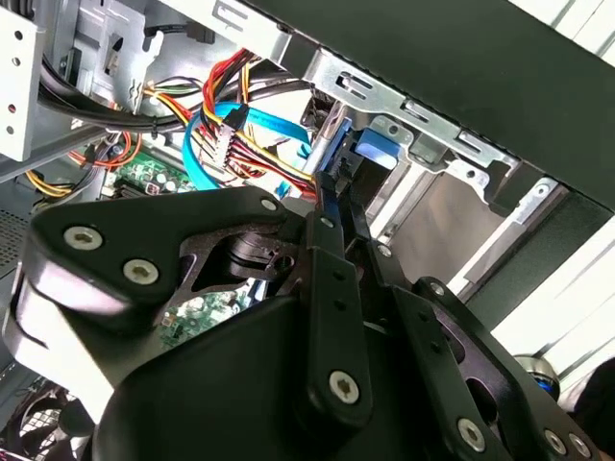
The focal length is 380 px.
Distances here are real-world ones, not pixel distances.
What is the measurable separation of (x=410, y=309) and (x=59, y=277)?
3.00 inches

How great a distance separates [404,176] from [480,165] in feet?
0.56

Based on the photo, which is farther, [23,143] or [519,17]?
[23,143]

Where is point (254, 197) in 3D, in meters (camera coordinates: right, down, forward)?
(-0.015, -0.009, 0.111)

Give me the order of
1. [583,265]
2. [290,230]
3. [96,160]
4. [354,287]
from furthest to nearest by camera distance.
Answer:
[583,265] > [96,160] > [290,230] > [354,287]

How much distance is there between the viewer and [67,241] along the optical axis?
2.68 inches

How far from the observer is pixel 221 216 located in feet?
0.31

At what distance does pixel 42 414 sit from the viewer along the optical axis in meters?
0.34

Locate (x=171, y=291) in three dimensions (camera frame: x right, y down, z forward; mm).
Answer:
(-25, 12, 71)

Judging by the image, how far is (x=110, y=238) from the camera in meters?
0.07

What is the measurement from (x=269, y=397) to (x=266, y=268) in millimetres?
53

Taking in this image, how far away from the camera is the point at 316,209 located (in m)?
0.13

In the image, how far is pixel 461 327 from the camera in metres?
0.11

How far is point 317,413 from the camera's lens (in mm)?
60

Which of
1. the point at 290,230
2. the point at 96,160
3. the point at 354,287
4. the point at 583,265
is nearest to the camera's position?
the point at 354,287

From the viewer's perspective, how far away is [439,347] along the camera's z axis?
0.286 ft

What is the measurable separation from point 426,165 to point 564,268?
0.889ft

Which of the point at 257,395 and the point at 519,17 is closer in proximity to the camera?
the point at 257,395

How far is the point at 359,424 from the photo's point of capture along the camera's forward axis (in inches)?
2.38

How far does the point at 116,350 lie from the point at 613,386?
0.81 meters

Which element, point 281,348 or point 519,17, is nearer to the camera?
point 281,348

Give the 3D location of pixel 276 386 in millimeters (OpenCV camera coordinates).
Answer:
(-5, 28, 68)

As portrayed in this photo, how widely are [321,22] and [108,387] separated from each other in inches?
4.44
